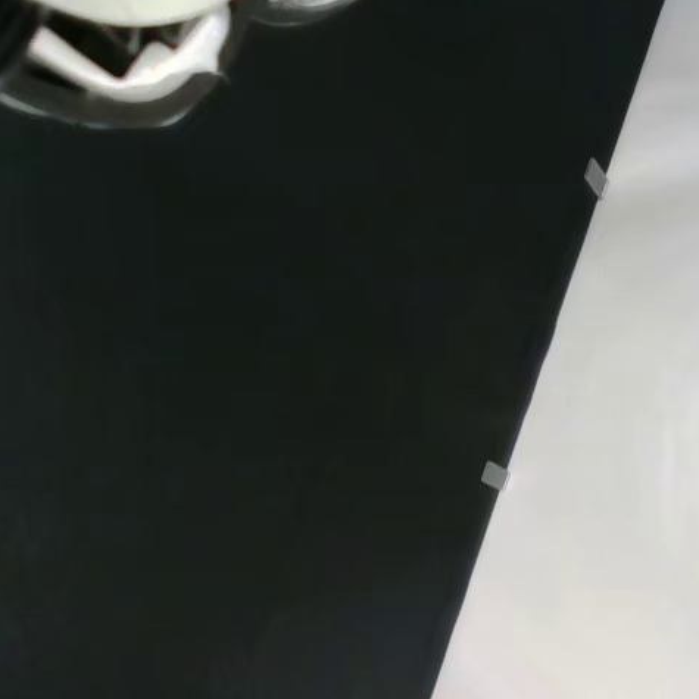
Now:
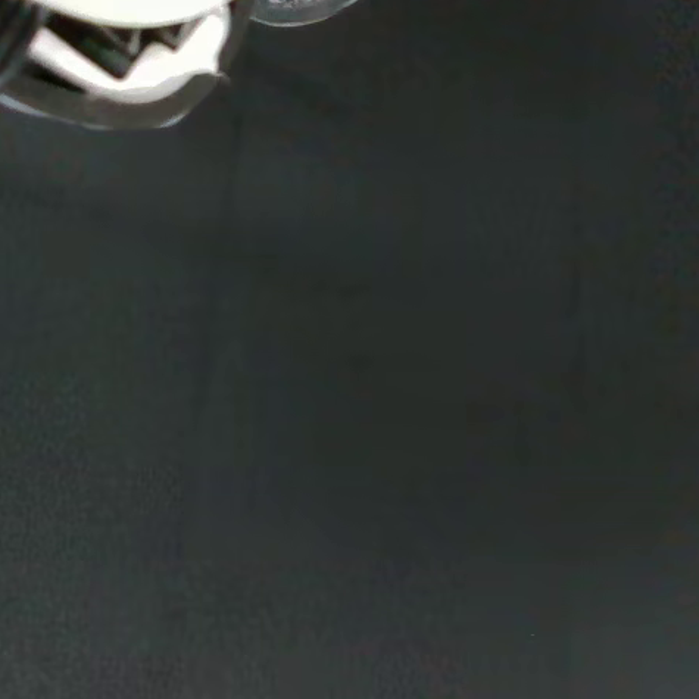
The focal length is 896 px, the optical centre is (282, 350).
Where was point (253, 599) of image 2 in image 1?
[49, 466]
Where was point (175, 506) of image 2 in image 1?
[2, 376]
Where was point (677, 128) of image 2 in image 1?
[498, 136]
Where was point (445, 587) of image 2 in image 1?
[205, 481]
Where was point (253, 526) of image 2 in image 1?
[65, 404]
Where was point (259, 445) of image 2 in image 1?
[89, 336]
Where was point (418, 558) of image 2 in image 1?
[191, 454]
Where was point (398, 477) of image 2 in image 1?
[195, 385]
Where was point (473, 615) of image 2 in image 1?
[220, 507]
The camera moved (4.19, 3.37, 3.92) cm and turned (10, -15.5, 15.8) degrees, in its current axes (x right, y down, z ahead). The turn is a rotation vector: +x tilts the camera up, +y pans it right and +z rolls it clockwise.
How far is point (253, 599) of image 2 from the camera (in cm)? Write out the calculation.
In image 1: (49, 466)
Lens distortion: small
With the camera's turn undone = (49, 466) rotated by (-10, 15.5, -15.8) degrees = (352, 651)
Parallax in x = 352 - 253 = 99 px
Pixels from centre = 352 - 282 = 70 px
Depth = (focal length · move right - pixels from centre · move ahead) / parallax = (896 · 4.19 - 70 · 3.92) / 99 = (3754.24 - 274.4) / 99 = 3479.84 / 99 = 35.1 cm
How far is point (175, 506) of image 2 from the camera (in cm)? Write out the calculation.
In image 1: (2, 376)
Lens distortion: small
With the camera's turn undone = (2, 376) rotated by (-10, 15.5, -15.8) degrees = (285, 571)
Parallax in x = 285 - 175 = 110 px
Pixels from centre = 285 - 282 = 3 px
Depth = (focal length · move right - pixels from centre · move ahead) / parallax = (896 · 4.19 - 3 · 3.92) / 110 = (3754.24 - 11.76) / 110 = 3742.48 / 110 = 34.0 cm
